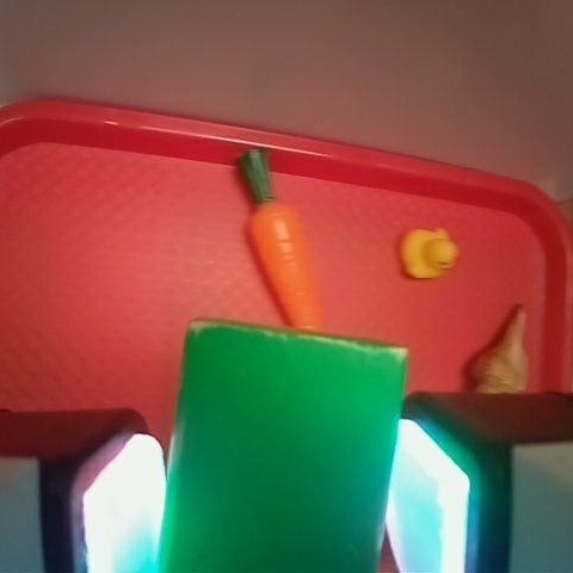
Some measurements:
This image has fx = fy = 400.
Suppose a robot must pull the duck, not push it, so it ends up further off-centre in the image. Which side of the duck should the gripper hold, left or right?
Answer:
Right.
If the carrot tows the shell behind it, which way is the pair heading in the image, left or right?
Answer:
Left.
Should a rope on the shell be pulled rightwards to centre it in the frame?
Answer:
No.
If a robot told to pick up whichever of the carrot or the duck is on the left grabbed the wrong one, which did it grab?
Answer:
The duck.
